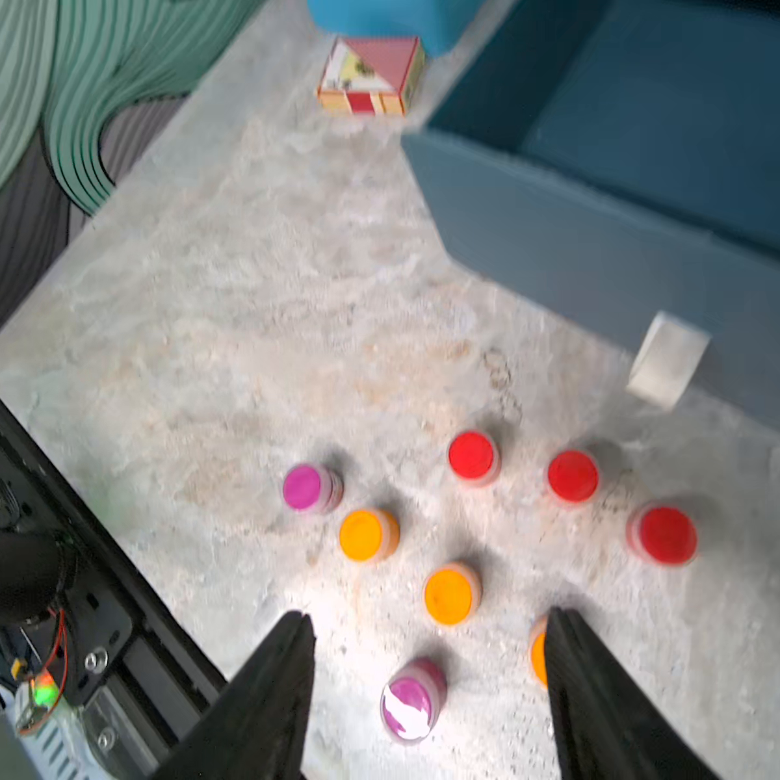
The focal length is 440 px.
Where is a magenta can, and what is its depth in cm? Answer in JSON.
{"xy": [413, 694], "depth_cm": 24.9}
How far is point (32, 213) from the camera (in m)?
0.497
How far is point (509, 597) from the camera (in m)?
0.281
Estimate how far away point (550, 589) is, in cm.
27.7
